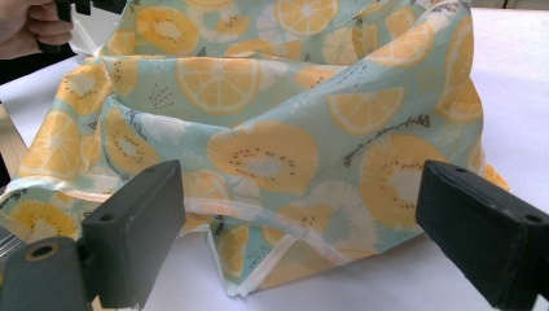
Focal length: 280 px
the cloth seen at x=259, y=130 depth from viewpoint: 121mm
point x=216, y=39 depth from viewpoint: 250mm
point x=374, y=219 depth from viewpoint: 139mm
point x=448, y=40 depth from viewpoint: 120mm
